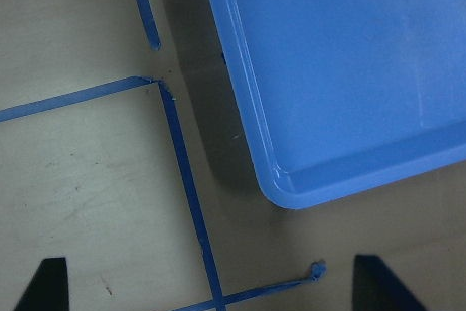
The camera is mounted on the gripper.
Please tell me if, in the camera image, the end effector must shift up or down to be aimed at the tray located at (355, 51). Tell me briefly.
Up, as the camera sees it.

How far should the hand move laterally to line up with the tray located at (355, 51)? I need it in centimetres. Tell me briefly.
Probably 15 centimeters right.

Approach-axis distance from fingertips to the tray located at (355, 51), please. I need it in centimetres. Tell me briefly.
Estimated 27 centimeters.

